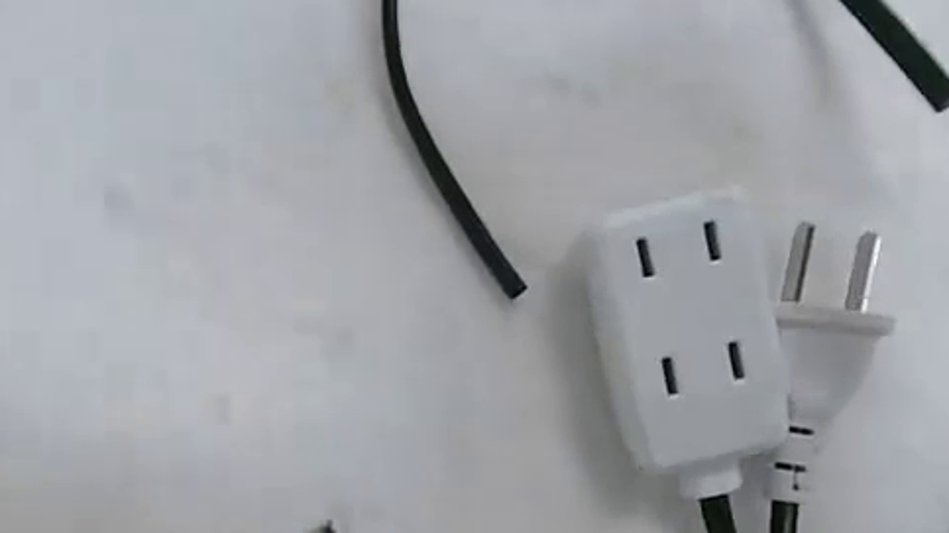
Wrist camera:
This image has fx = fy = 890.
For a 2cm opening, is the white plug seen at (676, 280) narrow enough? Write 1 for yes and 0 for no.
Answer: 0
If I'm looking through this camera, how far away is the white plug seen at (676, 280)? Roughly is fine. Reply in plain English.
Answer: The white plug seen at (676, 280) sits about 16cm away.
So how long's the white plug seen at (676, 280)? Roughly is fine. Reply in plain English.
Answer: Around 6cm long.
